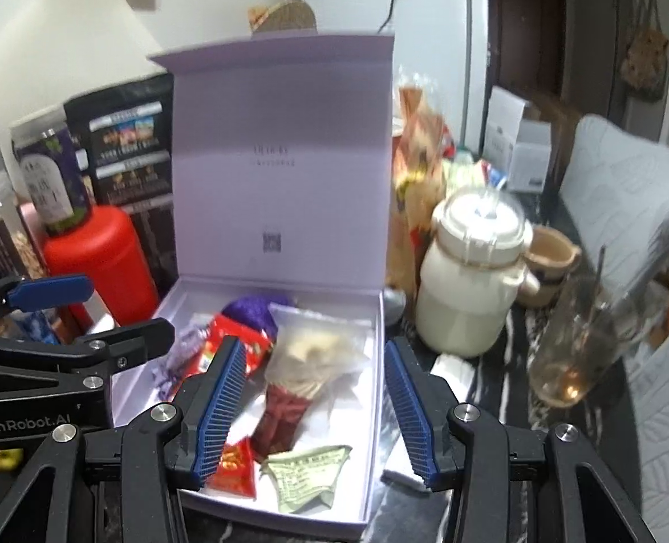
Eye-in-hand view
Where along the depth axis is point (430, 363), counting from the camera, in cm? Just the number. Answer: 34.0
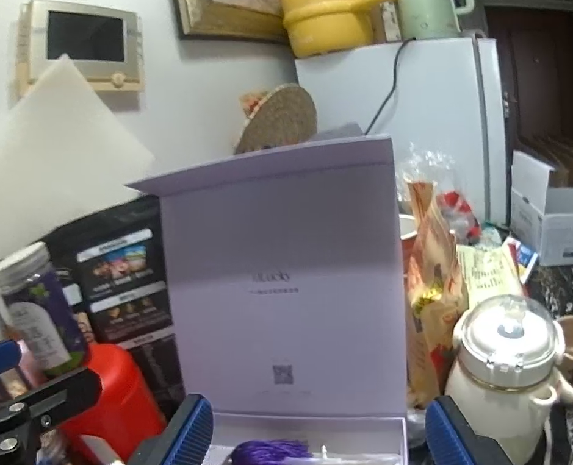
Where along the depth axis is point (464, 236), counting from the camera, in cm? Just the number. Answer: 62.3
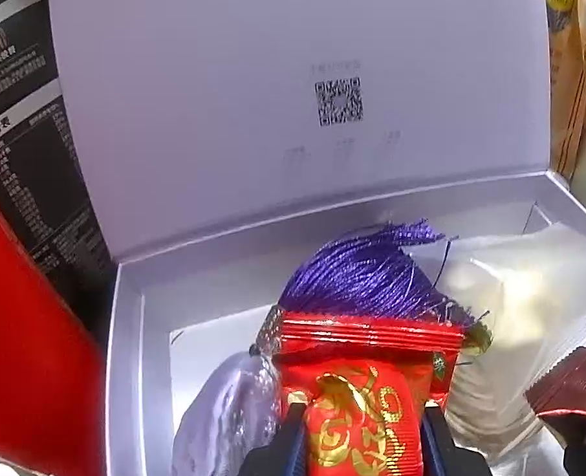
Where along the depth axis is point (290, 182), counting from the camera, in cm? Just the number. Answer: 16.9
